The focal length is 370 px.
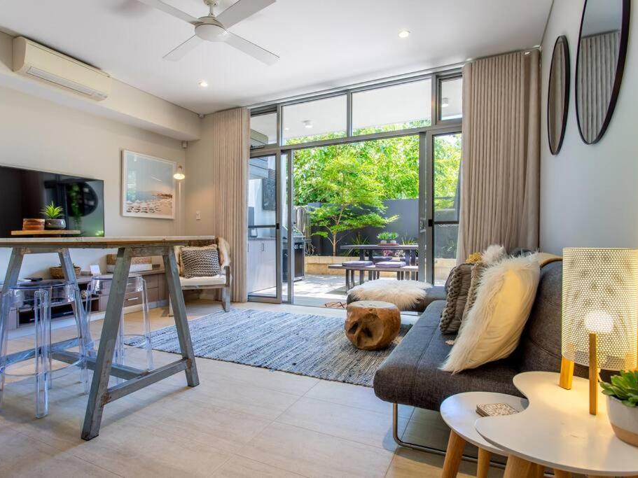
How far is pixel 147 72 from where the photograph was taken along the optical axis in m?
3.98

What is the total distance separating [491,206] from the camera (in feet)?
11.9

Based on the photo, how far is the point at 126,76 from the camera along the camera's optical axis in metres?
4.08

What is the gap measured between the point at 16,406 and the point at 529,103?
4.56 m

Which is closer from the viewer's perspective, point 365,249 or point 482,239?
point 482,239

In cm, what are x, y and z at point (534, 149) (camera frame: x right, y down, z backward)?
(200, -83, -339)

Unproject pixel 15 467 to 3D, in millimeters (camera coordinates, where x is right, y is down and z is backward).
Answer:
(-1228, 925, -1481)

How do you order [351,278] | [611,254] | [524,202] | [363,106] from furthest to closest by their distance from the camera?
[351,278], [363,106], [524,202], [611,254]

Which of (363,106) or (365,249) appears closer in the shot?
(363,106)

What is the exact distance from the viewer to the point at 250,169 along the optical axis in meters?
5.22

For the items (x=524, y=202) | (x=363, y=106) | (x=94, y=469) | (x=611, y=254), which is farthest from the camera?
(x=363, y=106)

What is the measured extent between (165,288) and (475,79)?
14.7ft

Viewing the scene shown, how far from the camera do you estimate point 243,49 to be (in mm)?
3108

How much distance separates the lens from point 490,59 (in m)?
3.66

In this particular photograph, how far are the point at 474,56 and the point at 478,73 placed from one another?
0.18m

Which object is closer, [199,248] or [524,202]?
[524,202]

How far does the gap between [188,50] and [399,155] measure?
23.0 ft

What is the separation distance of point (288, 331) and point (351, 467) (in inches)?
82.3

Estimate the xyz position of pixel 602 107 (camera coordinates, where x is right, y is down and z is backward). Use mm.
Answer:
(1200, -557, -1545)

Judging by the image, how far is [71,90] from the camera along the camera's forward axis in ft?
12.1

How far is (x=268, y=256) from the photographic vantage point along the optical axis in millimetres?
5341

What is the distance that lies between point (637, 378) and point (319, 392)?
1.63 metres

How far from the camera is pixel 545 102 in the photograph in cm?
314
